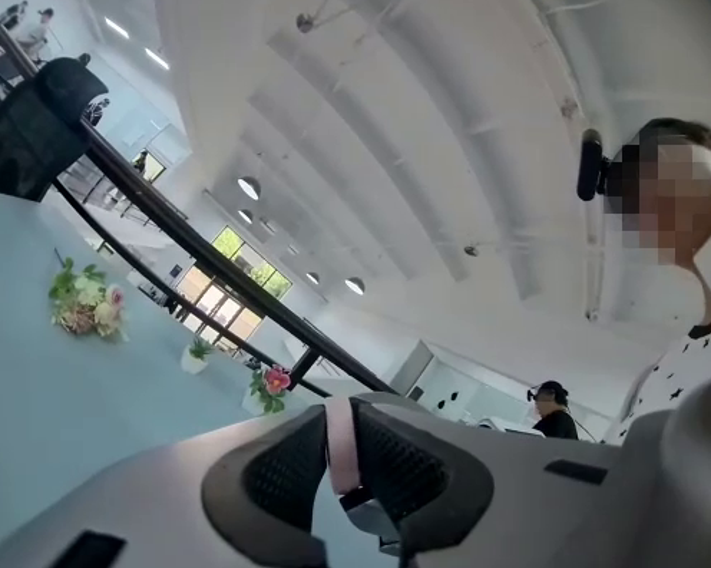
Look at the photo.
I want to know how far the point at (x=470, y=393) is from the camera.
Estimated at 446 centimeters.
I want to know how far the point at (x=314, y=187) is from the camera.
Estimated at 472 centimeters.
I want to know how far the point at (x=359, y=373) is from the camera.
Estimated at 108 centimeters.
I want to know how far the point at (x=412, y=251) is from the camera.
Estimated at 477 centimeters.
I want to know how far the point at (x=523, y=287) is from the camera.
Estimated at 326 centimeters.
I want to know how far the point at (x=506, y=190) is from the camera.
Estimated at 239 centimeters.
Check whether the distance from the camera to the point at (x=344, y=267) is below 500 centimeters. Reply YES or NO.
NO
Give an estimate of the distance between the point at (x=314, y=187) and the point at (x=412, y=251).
Around 263 centimeters, point to point.
